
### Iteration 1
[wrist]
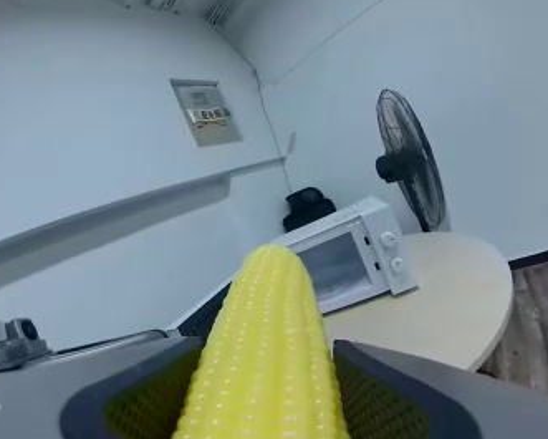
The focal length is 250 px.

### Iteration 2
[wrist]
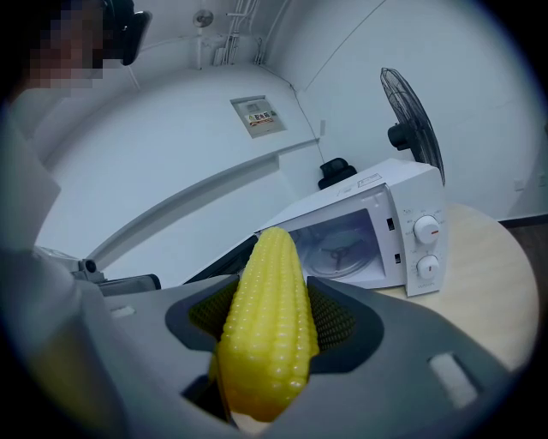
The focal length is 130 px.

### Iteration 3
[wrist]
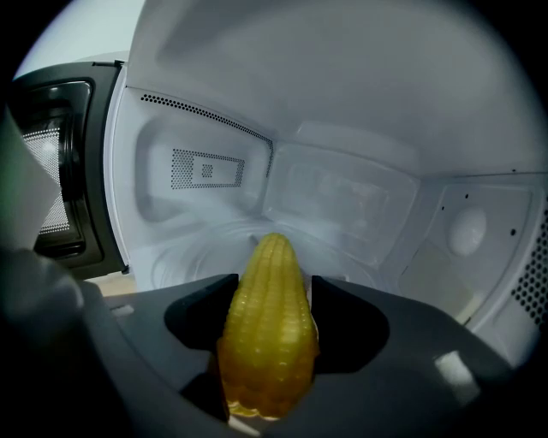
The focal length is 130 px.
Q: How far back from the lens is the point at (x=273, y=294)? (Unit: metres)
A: The point at (x=273, y=294) is at a depth of 0.07 m.
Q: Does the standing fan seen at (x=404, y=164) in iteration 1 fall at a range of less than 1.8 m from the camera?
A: yes
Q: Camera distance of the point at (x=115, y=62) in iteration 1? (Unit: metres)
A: The range from the camera to the point at (x=115, y=62) in iteration 1 is 1.26 m.
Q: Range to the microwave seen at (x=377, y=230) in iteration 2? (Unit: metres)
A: Along the camera's viewing axis, the microwave seen at (x=377, y=230) in iteration 2 is 0.20 m out.
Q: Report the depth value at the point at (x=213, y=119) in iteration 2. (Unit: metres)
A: The distance from the camera to the point at (x=213, y=119) in iteration 2 comes out to 0.99 m.
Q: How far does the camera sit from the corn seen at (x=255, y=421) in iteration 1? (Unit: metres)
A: In camera coordinates, the corn seen at (x=255, y=421) in iteration 1 has a depth of 0.06 m.
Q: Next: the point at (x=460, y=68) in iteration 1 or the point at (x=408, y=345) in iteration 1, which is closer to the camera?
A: Between the point at (x=460, y=68) in iteration 1 and the point at (x=408, y=345) in iteration 1, the one more in the foreground is the point at (x=408, y=345) in iteration 1.
